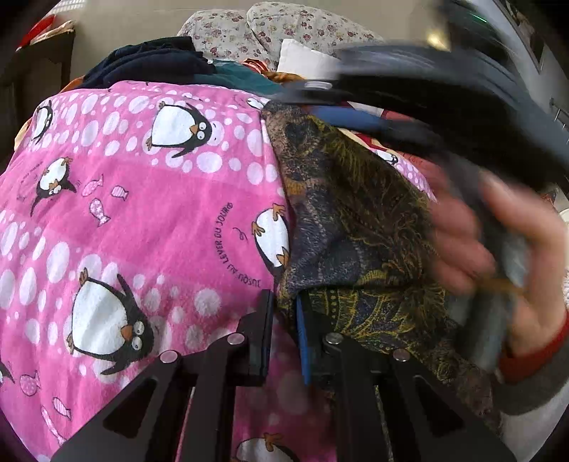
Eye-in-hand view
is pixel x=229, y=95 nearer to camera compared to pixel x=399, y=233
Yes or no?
no
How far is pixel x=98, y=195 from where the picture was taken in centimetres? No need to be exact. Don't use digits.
ten centimetres
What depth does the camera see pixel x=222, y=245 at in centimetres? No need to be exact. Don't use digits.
twelve centimetres
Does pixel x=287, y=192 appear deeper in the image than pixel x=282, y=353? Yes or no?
yes
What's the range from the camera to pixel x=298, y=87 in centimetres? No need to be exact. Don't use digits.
twelve centimetres
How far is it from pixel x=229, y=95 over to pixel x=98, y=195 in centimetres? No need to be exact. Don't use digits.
twenty-six centimetres
